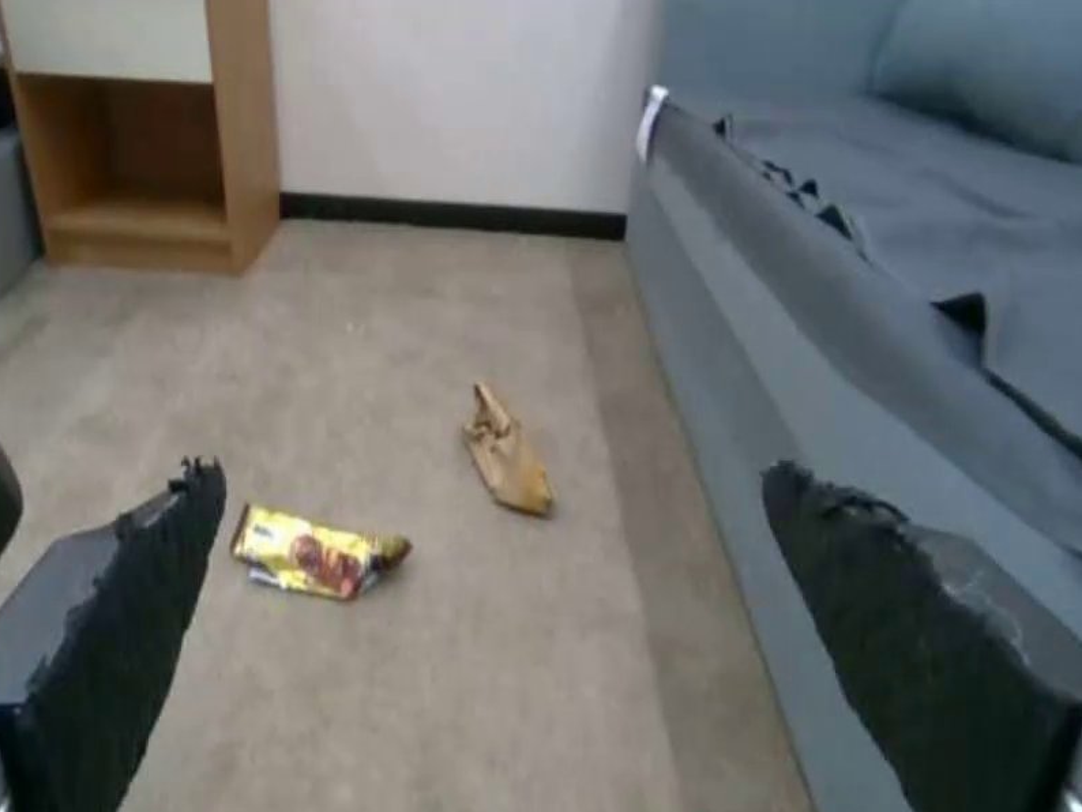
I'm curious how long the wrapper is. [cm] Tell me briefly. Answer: It comes to about 17.8 centimeters.
